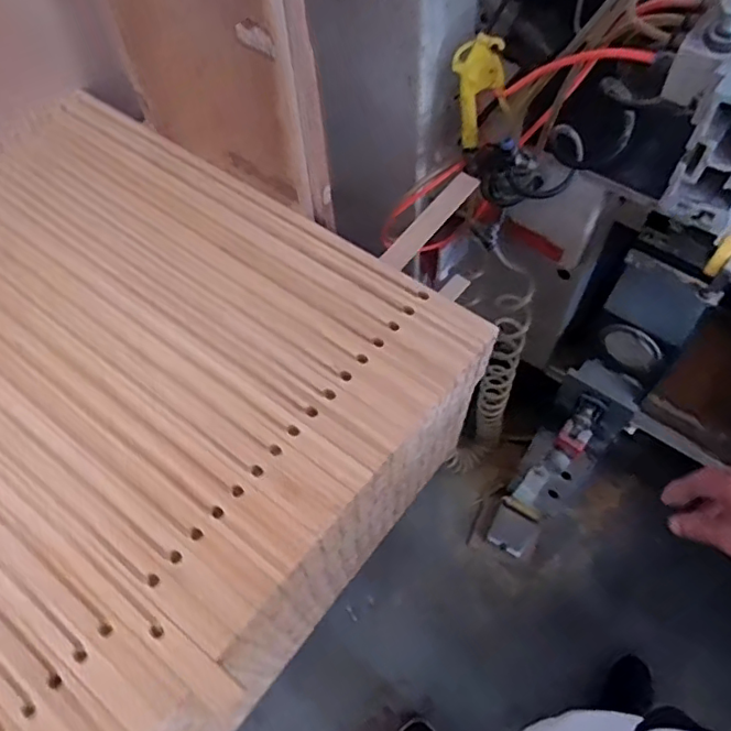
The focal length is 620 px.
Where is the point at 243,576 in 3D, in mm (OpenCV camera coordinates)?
(-100, 173, 512)

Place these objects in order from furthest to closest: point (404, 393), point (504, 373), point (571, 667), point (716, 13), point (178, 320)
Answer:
1. point (571, 667)
2. point (504, 373)
3. point (178, 320)
4. point (404, 393)
5. point (716, 13)

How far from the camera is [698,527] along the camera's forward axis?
56.1cm

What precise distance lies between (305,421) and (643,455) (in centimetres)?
99.7

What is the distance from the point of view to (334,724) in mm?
1302

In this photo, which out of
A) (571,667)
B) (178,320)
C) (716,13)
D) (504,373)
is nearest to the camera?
(716,13)

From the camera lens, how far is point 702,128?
0.410m

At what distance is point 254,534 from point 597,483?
1.123 metres

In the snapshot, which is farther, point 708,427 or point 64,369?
point 708,427

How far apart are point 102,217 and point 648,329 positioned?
0.684m

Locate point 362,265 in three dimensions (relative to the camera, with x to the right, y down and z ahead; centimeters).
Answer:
(-0.3, -10.7, 67.2)

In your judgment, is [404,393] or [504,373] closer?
[404,393]

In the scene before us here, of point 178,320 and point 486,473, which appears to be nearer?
point 178,320

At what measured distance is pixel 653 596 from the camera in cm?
135.7

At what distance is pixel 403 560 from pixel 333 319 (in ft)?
3.302

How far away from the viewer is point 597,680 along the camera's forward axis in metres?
1.334

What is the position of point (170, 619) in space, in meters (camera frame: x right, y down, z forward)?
(-0.156, 0.202, 0.497)

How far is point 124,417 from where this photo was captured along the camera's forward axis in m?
0.593

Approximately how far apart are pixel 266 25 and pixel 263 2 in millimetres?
20

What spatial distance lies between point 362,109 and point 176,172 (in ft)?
0.892

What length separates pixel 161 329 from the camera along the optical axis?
0.646 metres

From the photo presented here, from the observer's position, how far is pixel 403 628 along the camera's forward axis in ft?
4.715

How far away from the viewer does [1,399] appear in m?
0.611
